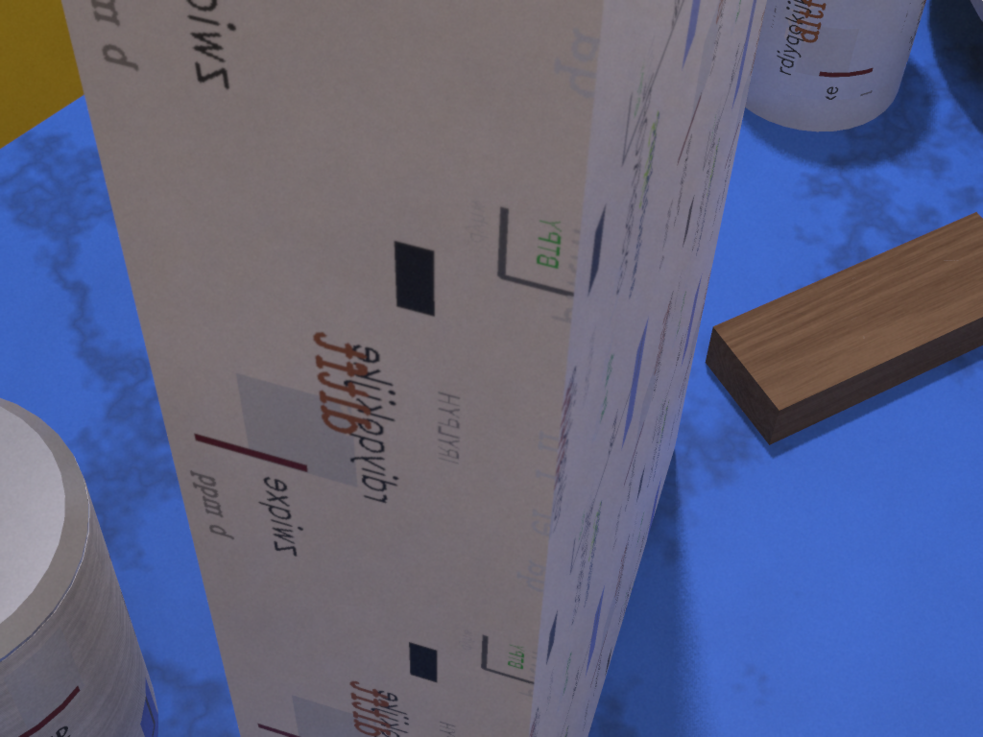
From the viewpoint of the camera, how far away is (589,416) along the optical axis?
0.20 m

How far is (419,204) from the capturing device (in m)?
0.15

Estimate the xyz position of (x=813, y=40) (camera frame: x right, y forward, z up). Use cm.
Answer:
(10.5, 52.3, 10.6)

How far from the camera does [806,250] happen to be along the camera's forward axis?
521 millimetres

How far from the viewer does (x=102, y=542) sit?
0.35 metres

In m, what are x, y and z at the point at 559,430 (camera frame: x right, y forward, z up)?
(0.007, 0.175, -0.007)

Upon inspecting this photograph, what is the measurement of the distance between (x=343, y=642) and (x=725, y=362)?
0.872 feet

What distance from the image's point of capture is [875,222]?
529 millimetres

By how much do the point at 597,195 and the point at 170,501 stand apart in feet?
1.07

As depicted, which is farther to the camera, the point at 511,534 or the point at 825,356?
the point at 825,356

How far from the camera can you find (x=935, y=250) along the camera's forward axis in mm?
499

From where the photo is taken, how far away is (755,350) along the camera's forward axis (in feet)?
1.55

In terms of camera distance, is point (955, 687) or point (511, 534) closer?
point (511, 534)

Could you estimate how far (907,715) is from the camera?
42.5cm

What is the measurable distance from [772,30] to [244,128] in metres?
0.40

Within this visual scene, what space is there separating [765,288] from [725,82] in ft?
0.77

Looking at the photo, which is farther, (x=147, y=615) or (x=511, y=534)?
(x=147, y=615)

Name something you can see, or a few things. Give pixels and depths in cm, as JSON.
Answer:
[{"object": "block", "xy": [854, 331], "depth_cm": 47.9}]
